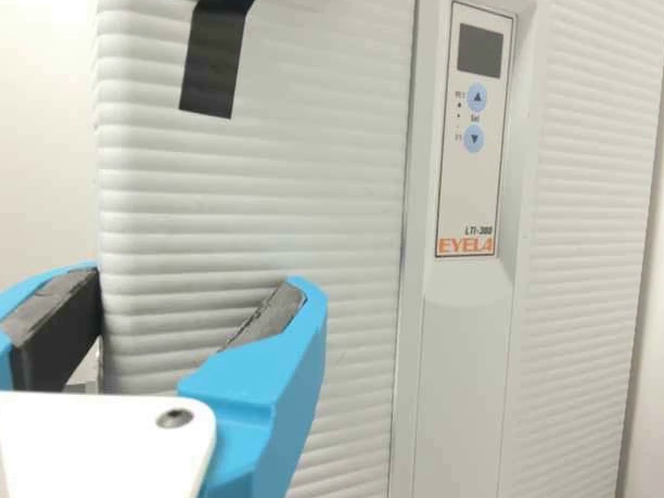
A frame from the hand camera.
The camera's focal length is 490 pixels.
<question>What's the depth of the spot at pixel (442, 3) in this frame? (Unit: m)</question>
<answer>Around 0.134 m.</answer>
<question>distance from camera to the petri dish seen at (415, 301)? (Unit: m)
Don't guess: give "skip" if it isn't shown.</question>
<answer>skip</answer>
